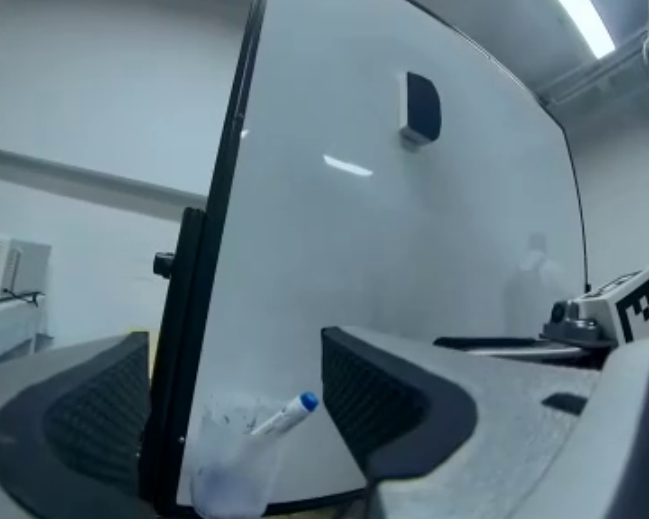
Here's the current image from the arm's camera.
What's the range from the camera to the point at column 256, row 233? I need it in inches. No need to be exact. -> 10 in
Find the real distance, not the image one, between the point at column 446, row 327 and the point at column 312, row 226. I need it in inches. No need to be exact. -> 10 in
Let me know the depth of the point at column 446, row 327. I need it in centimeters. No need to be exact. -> 41 cm
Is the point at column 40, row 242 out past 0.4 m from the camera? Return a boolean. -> True
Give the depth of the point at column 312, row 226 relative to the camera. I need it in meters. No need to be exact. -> 0.30 m
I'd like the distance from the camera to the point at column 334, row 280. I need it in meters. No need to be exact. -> 0.31 m
